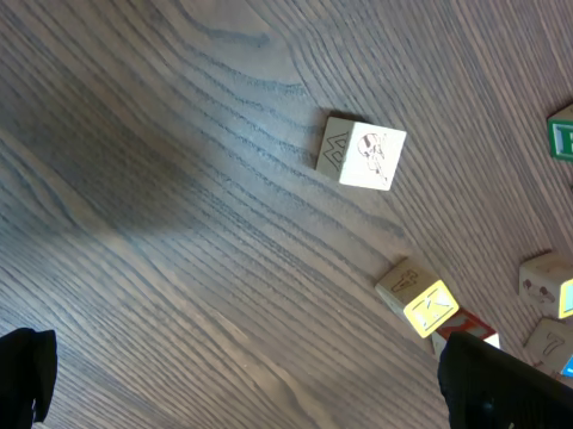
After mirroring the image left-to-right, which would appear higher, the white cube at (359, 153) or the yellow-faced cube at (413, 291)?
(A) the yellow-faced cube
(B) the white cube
B
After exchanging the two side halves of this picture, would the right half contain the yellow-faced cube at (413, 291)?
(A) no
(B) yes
A
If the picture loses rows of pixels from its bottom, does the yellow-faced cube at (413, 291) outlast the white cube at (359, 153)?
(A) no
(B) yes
A
